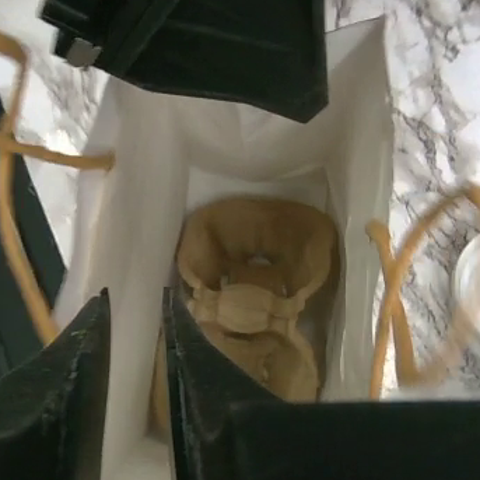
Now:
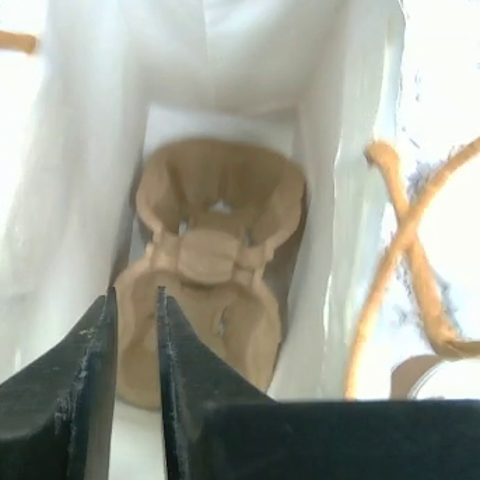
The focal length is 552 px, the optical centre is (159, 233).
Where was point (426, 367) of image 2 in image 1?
hidden
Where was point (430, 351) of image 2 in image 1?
hidden
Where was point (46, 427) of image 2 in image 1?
on the gripper
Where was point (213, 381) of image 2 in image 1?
on the gripper
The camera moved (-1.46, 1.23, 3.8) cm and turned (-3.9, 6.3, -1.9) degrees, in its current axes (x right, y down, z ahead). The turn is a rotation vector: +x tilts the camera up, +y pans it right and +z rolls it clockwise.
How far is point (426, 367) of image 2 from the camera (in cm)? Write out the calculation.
Match in image 1: hidden, so can't triangulate
Depth by eye ≈ 36.3 cm
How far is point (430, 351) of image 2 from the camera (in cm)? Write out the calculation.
Match in image 1: hidden, so can't triangulate
Depth by eye ≈ 39.3 cm
